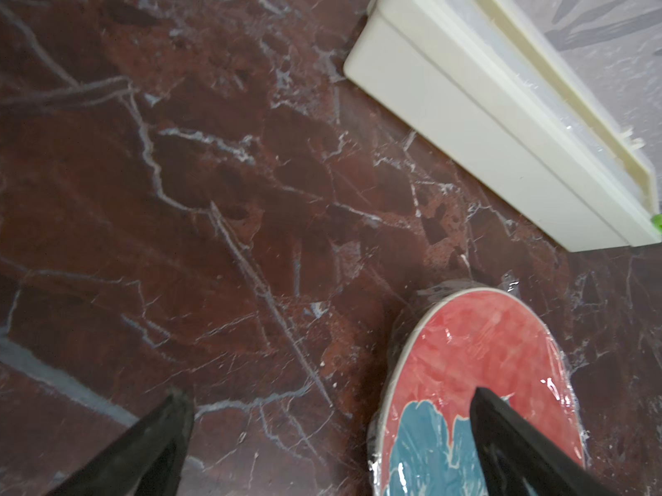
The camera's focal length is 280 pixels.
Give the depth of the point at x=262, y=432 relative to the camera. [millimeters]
Roughly 158mm.

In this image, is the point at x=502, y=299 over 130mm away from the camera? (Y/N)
Y

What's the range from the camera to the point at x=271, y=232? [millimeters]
Around 181mm.

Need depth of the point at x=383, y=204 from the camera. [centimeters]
It's 22.6cm away.

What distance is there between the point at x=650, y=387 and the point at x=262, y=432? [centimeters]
52.4cm or so.

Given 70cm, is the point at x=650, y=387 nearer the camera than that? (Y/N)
Y

